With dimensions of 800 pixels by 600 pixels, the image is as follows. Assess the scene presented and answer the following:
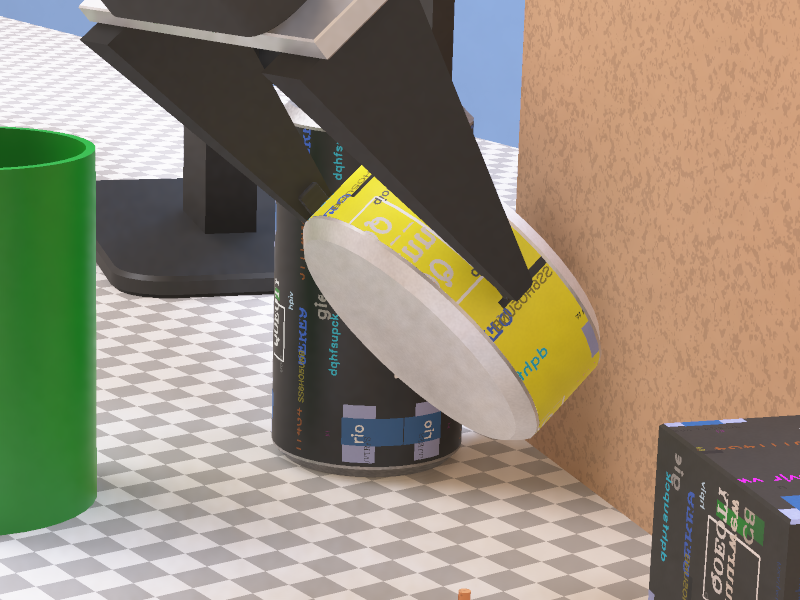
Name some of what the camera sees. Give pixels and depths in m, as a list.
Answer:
- can (452,312): 0.558 m

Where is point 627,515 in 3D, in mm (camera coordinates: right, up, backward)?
(73, -69, -705)

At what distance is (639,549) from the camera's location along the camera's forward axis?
0.678 meters

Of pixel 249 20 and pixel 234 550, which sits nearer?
pixel 249 20

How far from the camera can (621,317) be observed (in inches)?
27.60

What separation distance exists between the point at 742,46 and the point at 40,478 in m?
0.249

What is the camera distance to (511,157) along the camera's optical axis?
1315 millimetres

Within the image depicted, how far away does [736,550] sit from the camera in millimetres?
497

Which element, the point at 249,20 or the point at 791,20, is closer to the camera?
the point at 249,20

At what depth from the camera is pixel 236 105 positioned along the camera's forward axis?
1.993 ft

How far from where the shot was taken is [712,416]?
0.647 meters

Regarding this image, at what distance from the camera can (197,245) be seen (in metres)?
1.018

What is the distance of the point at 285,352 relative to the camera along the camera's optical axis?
73.7 cm

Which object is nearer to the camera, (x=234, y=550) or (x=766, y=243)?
(x=766, y=243)

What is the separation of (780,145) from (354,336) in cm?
17.7

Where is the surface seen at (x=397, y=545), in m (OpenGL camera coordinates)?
(-0.001, -0.076, -0.674)

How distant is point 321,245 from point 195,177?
0.481 m

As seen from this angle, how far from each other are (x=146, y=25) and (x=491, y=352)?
0.124 m
